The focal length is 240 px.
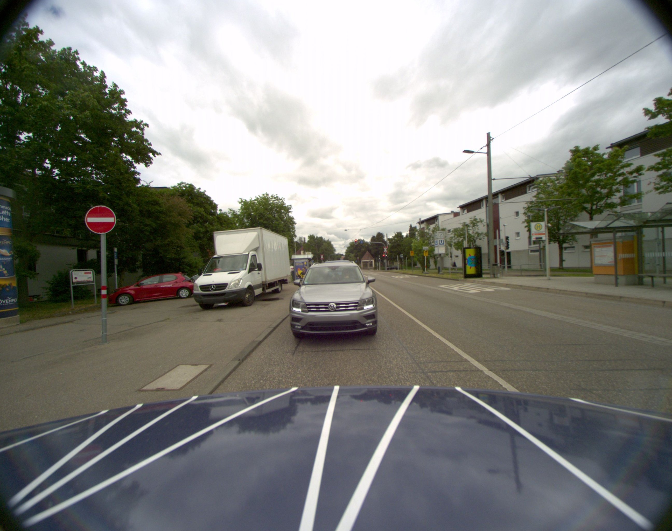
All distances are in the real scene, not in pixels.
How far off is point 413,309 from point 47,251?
22.8m

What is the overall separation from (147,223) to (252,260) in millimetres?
8990

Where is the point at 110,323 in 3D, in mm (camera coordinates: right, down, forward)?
(-7564, 1860, 7866)

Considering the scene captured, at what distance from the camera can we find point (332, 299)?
15.6ft

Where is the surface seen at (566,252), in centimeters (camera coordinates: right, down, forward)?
(2478, -164, 2549)

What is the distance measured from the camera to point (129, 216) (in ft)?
45.7

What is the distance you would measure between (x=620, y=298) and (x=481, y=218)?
99.8ft

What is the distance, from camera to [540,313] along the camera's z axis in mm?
7246

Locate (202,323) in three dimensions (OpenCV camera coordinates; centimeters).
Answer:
(-406, 167, 709)

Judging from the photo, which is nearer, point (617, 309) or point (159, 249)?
point (617, 309)

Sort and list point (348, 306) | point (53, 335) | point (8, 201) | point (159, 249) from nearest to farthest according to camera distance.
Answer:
point (348, 306) → point (53, 335) → point (8, 201) → point (159, 249)

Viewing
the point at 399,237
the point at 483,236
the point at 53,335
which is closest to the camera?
the point at 53,335

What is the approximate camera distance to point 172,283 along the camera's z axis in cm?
1288

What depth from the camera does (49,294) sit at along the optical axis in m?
15.2

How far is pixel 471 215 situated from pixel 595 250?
31389mm

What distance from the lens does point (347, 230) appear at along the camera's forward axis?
144 feet

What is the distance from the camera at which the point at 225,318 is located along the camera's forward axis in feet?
25.9

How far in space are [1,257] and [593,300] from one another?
18821mm

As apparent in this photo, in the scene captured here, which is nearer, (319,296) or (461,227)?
(319,296)

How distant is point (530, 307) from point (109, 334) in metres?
13.1

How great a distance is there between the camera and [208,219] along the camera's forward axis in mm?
23934

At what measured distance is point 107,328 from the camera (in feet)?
23.5

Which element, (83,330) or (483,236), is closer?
(83,330)
